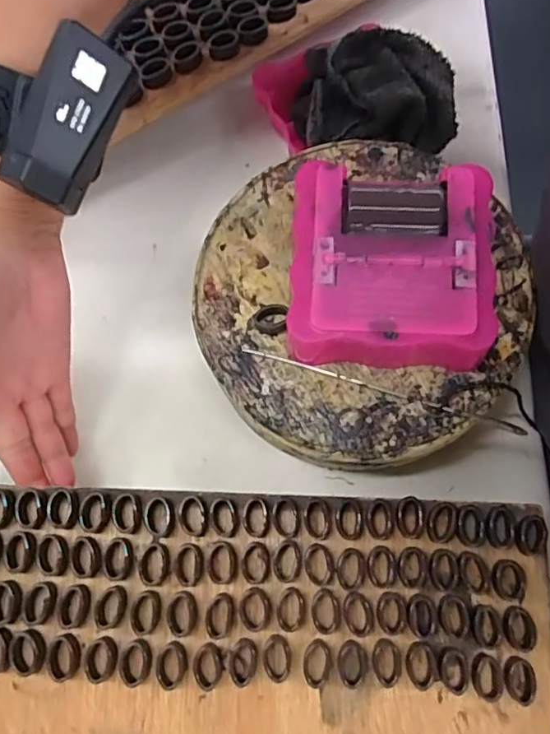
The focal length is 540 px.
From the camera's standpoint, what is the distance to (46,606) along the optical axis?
276 mm

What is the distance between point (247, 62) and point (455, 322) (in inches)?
10.04

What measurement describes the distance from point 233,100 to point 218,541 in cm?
32.7

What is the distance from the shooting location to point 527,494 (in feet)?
1.067

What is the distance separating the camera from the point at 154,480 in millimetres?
337

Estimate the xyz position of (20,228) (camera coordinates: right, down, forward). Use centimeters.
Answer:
(-12.1, -6.5, 27.3)

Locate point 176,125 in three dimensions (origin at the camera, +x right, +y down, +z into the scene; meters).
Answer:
(-0.072, -0.177, 0.425)

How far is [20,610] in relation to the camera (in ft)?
0.912

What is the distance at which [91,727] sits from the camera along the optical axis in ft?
0.858

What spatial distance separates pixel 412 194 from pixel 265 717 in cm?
28.2

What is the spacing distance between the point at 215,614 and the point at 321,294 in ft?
0.576

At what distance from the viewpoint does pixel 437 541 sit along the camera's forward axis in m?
0.284

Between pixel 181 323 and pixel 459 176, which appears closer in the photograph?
pixel 459 176

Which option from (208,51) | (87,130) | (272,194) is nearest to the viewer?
(87,130)

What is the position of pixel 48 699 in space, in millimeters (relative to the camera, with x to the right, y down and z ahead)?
(-115, 169, 267)

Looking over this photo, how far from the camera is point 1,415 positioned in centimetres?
30.0

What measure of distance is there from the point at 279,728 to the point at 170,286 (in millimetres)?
279

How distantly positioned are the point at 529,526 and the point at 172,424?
0.222m

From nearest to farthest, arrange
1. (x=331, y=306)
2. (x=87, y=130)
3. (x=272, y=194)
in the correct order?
(x=87, y=130)
(x=331, y=306)
(x=272, y=194)

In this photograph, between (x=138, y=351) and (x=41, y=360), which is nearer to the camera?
(x=41, y=360)

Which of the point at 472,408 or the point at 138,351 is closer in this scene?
the point at 472,408

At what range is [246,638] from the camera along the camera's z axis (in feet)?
0.890

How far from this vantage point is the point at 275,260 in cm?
33.1
